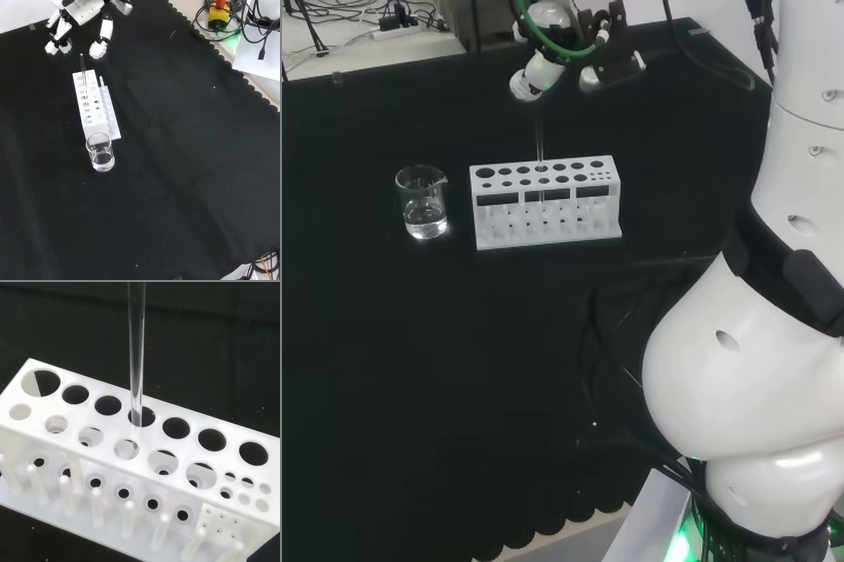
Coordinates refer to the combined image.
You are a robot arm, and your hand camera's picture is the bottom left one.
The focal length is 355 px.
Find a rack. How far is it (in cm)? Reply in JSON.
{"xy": [140, 457], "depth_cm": 25.6}
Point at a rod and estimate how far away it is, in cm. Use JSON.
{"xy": [137, 346], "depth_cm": 19.3}
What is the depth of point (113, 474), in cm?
33.8
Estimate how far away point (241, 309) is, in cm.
49.3
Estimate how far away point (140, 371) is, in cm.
21.3
